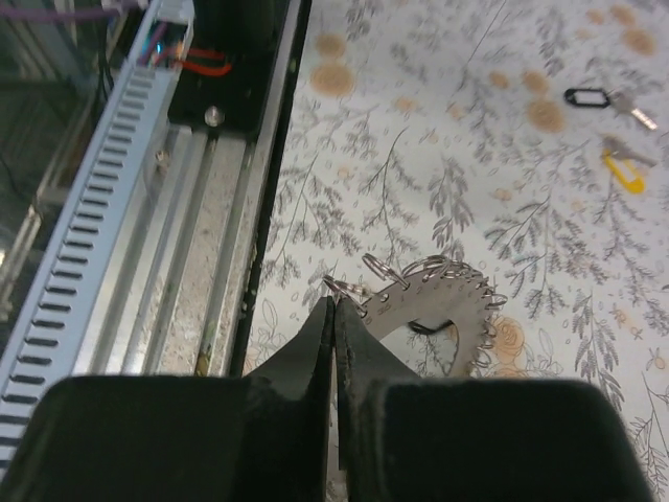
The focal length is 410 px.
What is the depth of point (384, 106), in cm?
35.5
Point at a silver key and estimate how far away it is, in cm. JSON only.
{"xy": [623, 104], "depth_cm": 40.0}
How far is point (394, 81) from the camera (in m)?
0.37
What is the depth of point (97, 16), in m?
0.33
